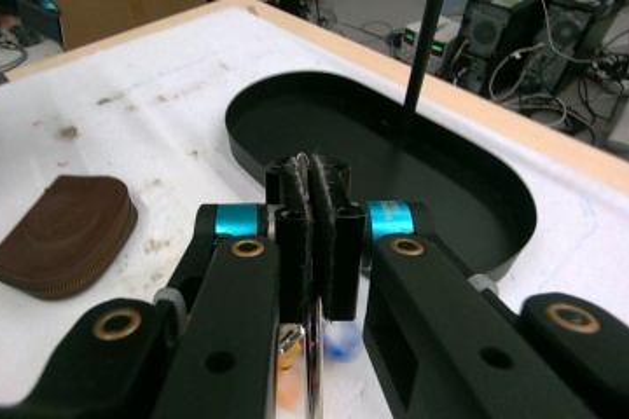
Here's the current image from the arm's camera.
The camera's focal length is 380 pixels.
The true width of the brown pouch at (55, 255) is 0.11 m.
